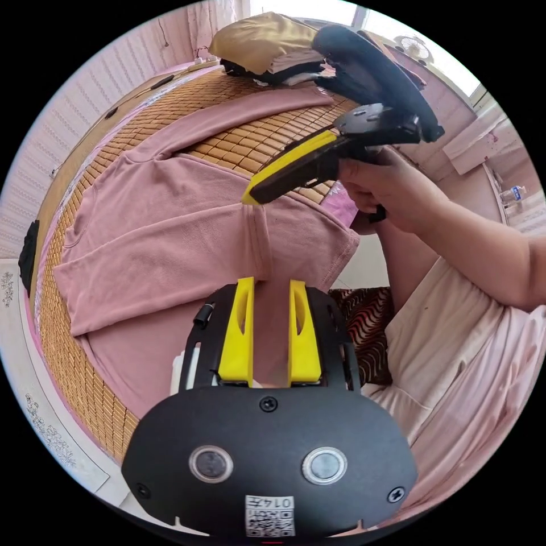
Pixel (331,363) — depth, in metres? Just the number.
0.065
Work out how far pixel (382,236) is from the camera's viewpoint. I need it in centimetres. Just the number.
31.1
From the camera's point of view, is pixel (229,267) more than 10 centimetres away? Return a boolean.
true
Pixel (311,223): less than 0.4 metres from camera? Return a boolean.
true
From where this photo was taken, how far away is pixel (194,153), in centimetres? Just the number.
27.0
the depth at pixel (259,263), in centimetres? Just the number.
24.0
